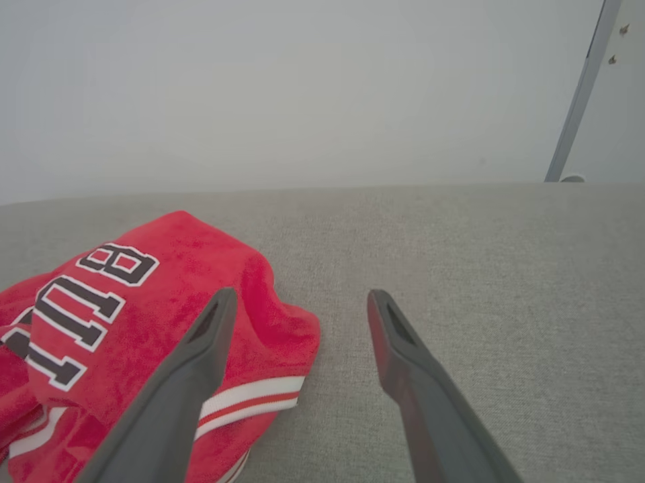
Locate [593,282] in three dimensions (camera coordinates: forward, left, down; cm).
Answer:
(24.3, -19.4, 3.0)

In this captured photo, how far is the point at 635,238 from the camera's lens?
0.285 m

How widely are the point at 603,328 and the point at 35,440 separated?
1.153 feet

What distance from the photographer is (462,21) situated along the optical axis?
1.474ft

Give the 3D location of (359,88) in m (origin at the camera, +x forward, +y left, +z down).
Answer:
(0.500, -0.052, -0.222)

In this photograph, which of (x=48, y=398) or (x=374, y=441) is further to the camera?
(x=374, y=441)

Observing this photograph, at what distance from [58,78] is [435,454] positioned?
0.711 meters

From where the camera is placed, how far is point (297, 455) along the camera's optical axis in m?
0.163

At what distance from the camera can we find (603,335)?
0.207 meters

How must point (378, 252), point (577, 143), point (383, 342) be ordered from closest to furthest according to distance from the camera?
point (383, 342)
point (378, 252)
point (577, 143)

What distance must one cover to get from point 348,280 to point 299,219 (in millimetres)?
109

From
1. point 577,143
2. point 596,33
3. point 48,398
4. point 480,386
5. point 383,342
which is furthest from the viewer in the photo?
point 577,143

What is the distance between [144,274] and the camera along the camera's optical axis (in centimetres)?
17.5

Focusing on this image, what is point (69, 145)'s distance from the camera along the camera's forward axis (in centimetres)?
58.5

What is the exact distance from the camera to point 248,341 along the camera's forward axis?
165 millimetres

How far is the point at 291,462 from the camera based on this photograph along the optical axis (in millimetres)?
160

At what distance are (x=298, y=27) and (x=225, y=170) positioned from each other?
0.247 m

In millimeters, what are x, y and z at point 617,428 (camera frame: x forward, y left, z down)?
(164, -150, 95)

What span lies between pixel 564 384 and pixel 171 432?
0.689 feet

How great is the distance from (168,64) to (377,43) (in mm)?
305

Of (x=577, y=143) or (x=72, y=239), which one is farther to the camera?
(x=577, y=143)

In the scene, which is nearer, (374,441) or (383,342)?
(383,342)

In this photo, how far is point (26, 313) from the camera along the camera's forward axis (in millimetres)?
202
